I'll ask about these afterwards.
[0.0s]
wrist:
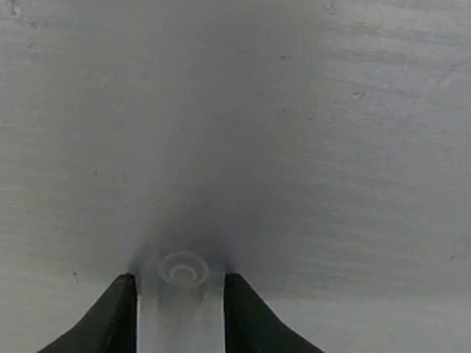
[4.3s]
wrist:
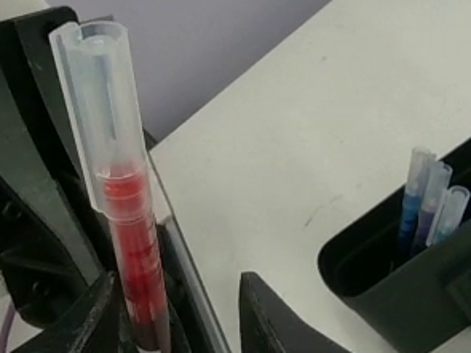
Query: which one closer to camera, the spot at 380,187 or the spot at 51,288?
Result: the spot at 51,288
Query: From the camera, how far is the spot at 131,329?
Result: 15.1 centimeters
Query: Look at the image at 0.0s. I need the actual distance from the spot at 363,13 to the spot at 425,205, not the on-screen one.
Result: 4.6 centimeters
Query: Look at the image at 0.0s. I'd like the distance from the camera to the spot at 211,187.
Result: 13.3 centimeters
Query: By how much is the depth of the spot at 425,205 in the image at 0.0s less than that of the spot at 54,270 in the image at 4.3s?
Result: 6.1 centimeters
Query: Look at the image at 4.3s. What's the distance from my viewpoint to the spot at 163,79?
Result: 78.9 centimeters
